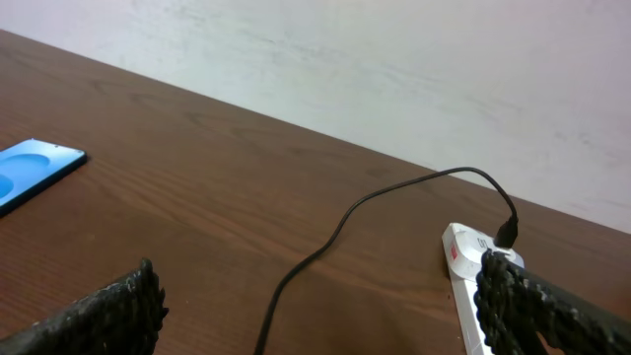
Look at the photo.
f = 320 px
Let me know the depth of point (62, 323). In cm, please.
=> approx. 6cm
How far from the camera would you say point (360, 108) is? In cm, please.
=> approx. 59cm
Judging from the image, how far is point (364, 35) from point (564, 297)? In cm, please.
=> approx. 54cm
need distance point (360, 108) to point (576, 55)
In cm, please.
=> approx. 34cm
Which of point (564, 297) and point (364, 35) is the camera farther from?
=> point (364, 35)
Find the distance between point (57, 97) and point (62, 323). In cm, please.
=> approx. 59cm
